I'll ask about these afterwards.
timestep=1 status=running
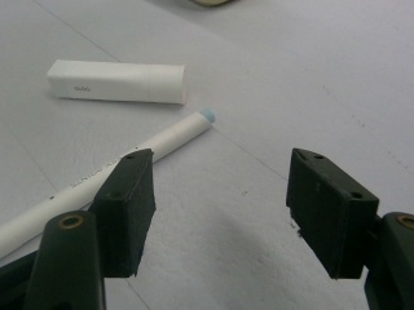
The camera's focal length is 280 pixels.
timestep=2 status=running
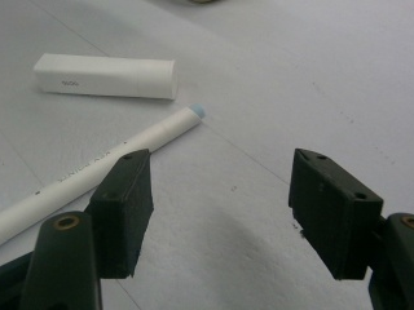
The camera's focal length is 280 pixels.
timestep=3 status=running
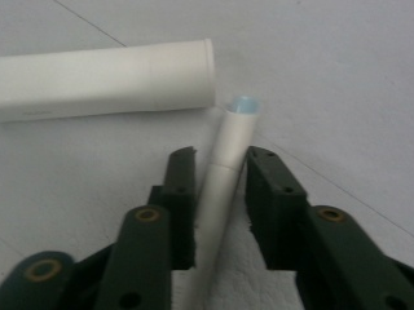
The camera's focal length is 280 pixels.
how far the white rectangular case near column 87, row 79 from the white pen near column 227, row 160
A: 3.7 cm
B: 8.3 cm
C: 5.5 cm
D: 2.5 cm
C
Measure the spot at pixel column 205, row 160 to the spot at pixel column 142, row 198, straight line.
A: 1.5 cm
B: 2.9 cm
B
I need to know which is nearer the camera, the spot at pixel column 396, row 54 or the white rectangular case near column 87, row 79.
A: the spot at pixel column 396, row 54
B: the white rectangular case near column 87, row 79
B
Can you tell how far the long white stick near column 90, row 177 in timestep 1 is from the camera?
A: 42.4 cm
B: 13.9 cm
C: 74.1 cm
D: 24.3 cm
B
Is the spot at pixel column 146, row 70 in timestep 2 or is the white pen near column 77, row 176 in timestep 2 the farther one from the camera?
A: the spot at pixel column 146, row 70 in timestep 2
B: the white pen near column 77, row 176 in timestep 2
A
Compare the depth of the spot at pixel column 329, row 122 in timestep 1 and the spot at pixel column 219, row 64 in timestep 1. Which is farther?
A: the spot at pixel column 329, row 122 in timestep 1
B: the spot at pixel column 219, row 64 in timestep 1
B
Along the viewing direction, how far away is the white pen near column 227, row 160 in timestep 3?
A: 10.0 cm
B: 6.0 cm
A
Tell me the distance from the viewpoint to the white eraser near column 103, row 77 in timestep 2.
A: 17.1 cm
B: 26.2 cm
A
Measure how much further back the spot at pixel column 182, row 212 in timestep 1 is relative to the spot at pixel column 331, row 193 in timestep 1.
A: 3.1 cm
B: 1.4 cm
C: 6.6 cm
C
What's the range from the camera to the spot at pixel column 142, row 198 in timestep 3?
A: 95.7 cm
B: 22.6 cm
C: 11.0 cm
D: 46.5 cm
C
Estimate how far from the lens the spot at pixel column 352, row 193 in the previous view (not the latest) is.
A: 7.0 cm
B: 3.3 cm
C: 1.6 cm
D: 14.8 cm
A
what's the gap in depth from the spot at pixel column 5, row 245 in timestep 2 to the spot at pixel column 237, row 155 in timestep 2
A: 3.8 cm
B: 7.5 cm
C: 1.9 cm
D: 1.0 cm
A
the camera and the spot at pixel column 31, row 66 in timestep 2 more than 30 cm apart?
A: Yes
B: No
B
